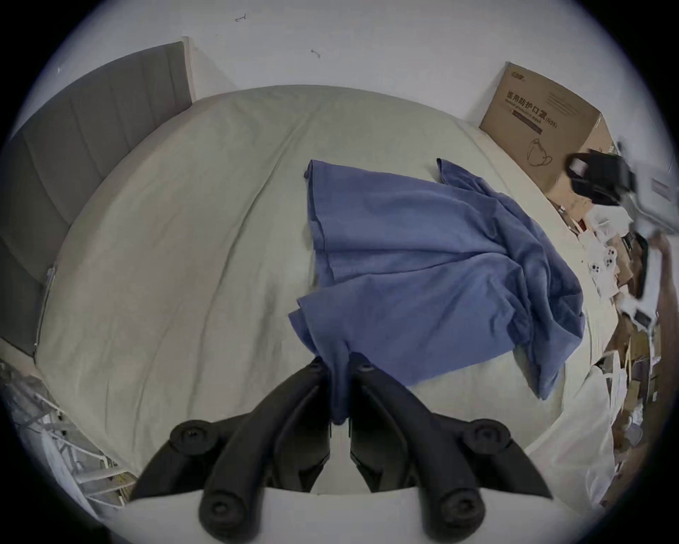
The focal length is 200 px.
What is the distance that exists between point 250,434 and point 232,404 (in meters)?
0.10

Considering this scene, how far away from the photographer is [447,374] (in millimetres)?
145

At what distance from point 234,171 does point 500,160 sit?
78.3cm

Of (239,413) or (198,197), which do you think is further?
(198,197)

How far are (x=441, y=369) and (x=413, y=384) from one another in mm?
29

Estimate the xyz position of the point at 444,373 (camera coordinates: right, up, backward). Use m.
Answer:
(0.091, -0.086, -0.145)

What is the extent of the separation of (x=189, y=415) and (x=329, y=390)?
0.12m

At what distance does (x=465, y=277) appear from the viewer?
7.36 inches

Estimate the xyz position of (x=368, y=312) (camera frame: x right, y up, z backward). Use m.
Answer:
(0.023, -0.031, -0.158)

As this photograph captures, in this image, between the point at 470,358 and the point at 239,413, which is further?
the point at 470,358

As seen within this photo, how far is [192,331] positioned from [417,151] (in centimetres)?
44.6

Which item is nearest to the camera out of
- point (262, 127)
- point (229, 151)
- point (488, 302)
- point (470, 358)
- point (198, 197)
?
point (470, 358)

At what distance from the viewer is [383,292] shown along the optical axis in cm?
16.7

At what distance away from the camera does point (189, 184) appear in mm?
216

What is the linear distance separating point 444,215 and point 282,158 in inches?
9.39

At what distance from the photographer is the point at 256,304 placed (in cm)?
15.3

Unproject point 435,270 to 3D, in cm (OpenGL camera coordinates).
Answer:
(9.5, 0.3, -18.7)

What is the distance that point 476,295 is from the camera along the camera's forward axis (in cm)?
18.0

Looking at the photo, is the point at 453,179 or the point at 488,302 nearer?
the point at 488,302

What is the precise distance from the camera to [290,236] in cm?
18.9

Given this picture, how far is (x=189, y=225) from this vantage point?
0.598 ft

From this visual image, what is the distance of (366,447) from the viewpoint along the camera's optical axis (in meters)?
0.07

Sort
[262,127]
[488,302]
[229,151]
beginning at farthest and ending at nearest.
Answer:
[262,127] → [229,151] → [488,302]
